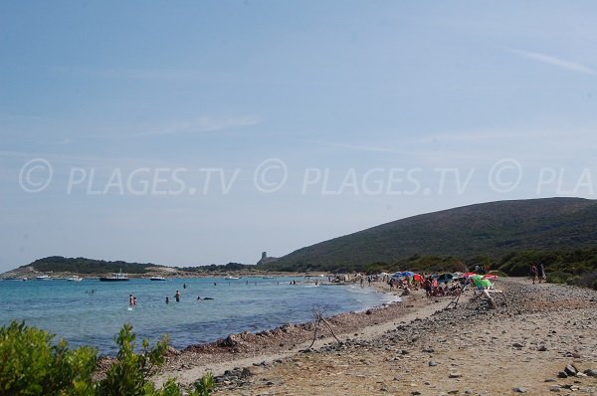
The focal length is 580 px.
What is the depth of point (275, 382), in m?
10.035
